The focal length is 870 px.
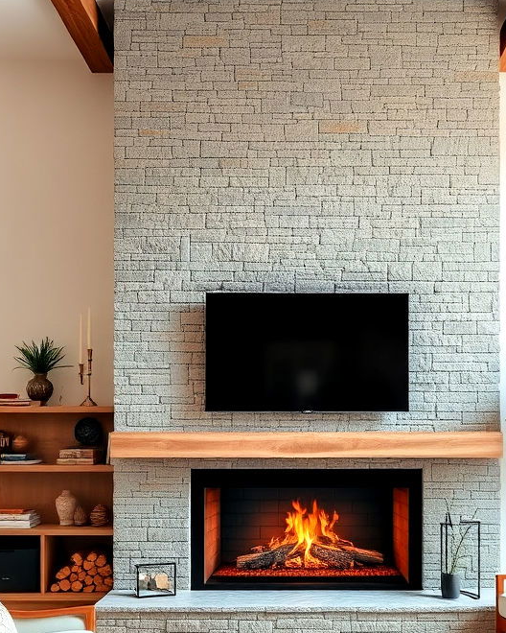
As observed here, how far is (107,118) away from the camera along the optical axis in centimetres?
643

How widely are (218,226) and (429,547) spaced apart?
8.00 ft

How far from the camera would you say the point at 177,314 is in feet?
18.4

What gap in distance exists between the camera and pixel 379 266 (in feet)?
18.2

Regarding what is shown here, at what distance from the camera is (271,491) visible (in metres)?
5.86

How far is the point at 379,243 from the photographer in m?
5.55

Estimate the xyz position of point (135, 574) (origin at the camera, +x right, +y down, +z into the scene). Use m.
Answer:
(-0.74, 1.63, 5.53)

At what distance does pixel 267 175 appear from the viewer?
18.4ft

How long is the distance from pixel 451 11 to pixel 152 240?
241 centimetres

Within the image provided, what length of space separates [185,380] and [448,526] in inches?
75.0

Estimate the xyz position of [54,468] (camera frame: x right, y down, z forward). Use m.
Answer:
(-1.33, 1.02, 5.90)

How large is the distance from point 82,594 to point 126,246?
90.7 inches

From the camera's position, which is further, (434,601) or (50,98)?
(50,98)

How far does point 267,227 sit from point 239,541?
6.96 ft

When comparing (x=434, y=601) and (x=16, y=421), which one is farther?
(x=16, y=421)

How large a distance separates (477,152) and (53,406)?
3330 mm

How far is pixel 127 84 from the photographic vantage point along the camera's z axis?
224 inches

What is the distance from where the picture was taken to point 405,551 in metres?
5.60

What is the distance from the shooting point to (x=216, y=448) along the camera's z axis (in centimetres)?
540

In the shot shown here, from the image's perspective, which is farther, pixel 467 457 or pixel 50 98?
pixel 50 98

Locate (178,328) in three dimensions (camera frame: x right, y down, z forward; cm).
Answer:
(-47, 8, 560)
